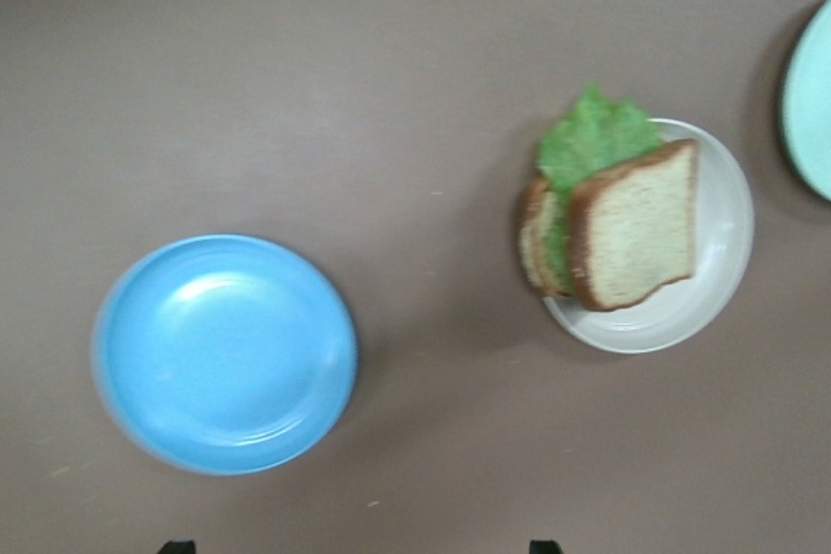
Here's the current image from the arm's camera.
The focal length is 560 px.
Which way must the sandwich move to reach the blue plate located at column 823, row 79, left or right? right
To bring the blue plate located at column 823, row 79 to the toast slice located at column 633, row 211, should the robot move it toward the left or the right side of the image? left
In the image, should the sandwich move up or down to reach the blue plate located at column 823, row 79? up
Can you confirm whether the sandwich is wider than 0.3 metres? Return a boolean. false
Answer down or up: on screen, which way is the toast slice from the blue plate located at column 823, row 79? down
